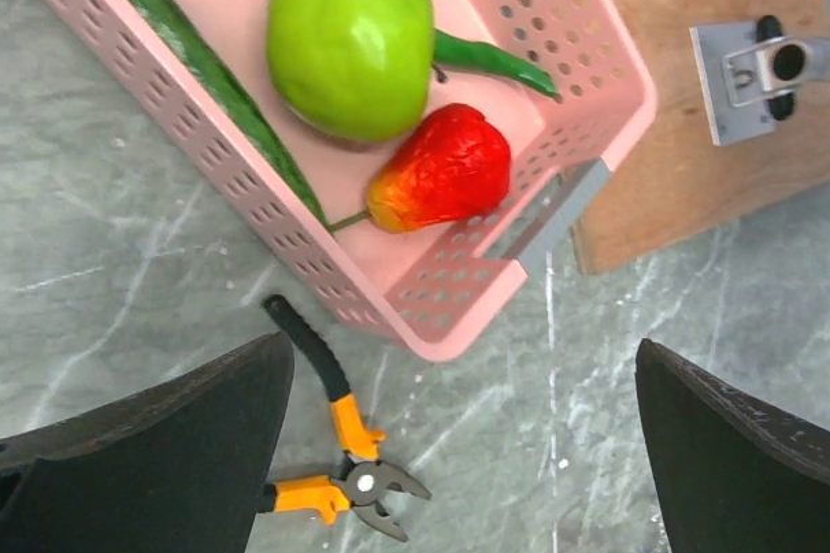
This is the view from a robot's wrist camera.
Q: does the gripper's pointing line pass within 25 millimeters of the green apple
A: no
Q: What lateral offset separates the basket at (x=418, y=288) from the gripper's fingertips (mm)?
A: left 29
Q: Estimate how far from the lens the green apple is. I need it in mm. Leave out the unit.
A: 236
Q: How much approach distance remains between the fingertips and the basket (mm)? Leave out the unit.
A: 103
